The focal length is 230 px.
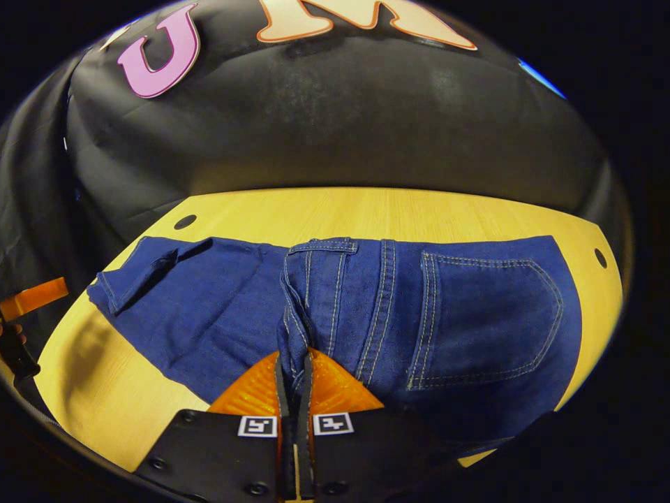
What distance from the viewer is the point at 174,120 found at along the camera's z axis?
222 millimetres

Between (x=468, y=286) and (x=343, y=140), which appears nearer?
(x=468, y=286)

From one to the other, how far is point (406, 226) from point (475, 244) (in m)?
0.11

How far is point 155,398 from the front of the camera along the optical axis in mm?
114

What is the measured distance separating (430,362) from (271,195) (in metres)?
0.37

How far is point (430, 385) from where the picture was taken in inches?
4.69

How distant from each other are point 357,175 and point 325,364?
1.109 feet

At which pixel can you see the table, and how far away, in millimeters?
[379, 209], 335 millimeters

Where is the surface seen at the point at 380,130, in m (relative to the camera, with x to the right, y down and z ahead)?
(0.080, -0.210, 0.296)

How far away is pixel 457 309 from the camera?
162mm

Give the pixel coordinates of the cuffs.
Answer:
[127, 279]

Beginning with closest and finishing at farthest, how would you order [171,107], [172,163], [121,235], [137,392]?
[137,392], [171,107], [172,163], [121,235]

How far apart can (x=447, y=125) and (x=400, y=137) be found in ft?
0.29

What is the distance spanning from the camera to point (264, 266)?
235 millimetres

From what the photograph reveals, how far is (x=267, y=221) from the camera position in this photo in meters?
0.32

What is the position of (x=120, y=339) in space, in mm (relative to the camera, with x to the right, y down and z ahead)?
(-260, 127, 157)

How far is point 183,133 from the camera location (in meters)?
0.25

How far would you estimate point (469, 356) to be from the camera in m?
0.13

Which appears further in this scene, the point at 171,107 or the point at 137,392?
the point at 171,107
